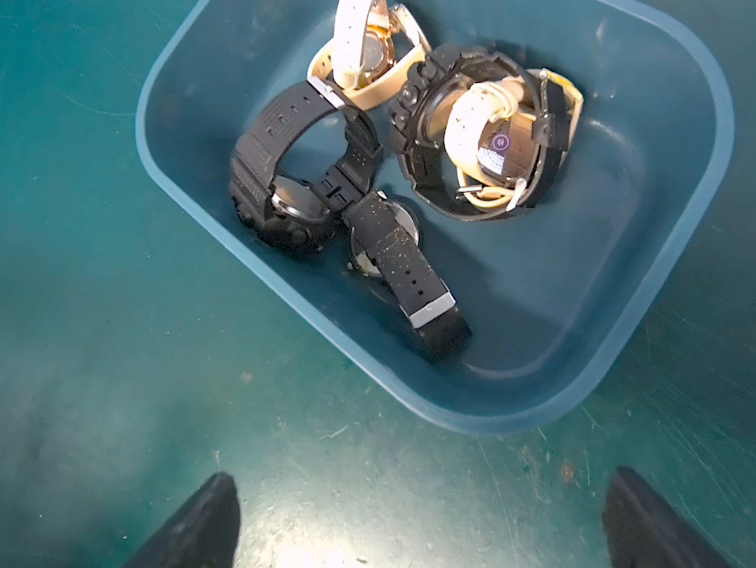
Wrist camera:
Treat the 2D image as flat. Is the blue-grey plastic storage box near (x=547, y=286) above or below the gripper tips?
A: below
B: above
B: above
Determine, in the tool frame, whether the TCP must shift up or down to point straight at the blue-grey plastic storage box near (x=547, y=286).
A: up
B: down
B: down
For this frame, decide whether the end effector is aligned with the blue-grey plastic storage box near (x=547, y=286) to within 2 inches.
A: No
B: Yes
A: No
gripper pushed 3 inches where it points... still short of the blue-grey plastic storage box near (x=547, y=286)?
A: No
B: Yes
B: Yes
